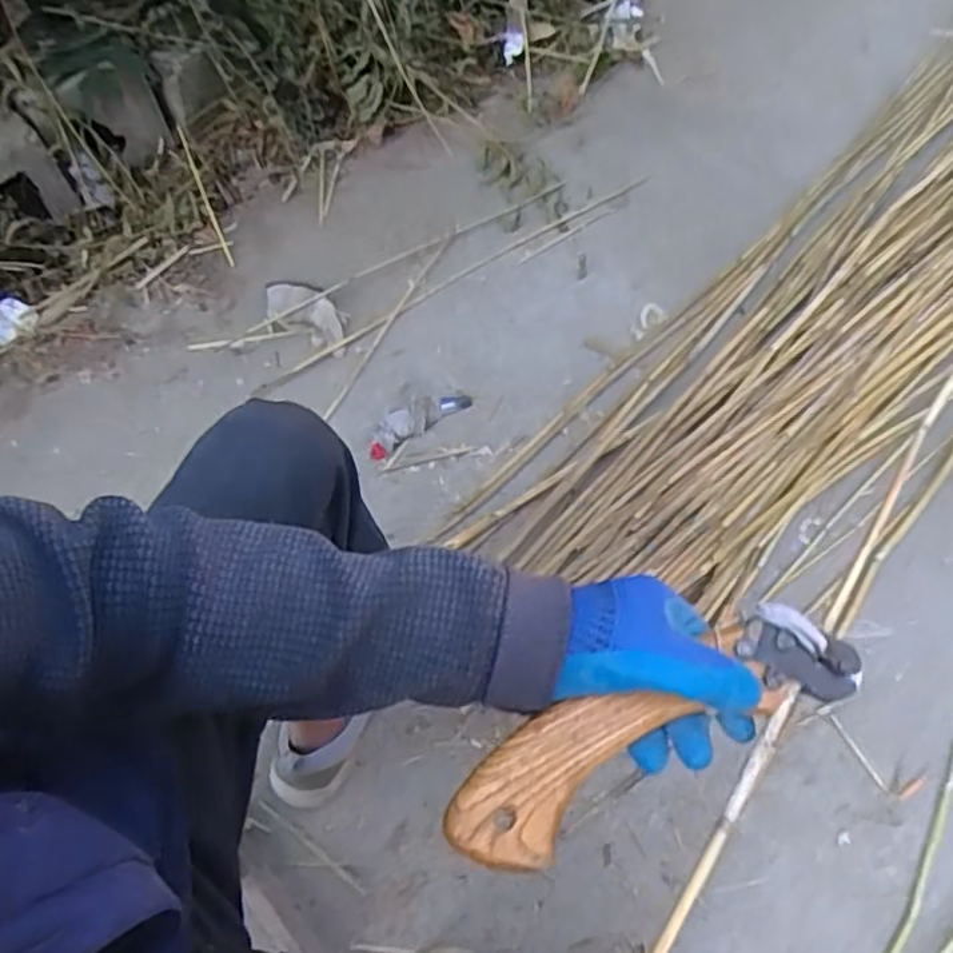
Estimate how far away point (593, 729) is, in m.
0.373
